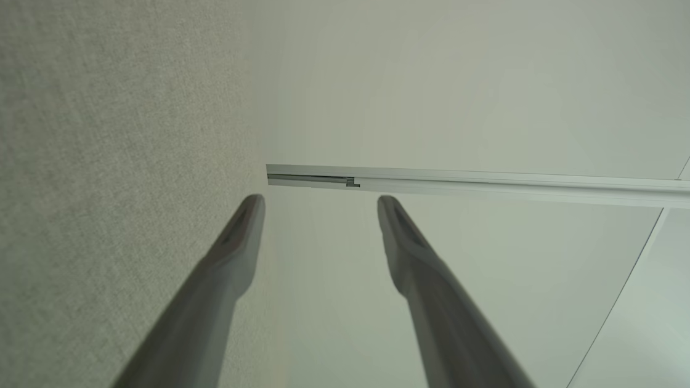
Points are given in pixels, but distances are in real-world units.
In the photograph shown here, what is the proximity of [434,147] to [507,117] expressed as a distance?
0.16m

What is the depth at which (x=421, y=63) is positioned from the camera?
623mm

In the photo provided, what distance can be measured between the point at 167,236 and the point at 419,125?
598 mm

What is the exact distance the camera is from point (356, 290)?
92.3 cm

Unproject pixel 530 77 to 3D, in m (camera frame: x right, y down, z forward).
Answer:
(0.384, -0.242, 0.622)

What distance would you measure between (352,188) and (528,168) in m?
0.41

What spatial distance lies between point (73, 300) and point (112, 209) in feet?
0.15

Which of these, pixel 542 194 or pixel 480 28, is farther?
pixel 542 194

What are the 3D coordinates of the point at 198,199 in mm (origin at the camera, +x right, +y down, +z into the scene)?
(-109, 4, 218)

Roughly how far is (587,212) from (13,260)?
3.276ft

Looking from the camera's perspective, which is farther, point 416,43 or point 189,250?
point 416,43

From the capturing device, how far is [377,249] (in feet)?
2.78

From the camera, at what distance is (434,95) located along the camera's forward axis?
650 millimetres

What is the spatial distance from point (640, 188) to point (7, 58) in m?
1.04

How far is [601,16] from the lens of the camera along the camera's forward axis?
564 mm

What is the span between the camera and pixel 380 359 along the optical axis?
1.05 metres

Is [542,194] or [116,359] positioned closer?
[116,359]

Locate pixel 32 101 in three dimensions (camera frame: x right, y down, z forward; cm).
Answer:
(-12.0, -3.5, 10.2)

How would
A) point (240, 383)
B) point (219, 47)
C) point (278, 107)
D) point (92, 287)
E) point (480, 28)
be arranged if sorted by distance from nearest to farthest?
1. point (92, 287)
2. point (219, 47)
3. point (240, 383)
4. point (480, 28)
5. point (278, 107)

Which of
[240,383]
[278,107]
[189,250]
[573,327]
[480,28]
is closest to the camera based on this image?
[189,250]

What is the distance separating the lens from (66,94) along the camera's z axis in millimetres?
116

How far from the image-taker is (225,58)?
0.25 meters

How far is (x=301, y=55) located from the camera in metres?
0.63
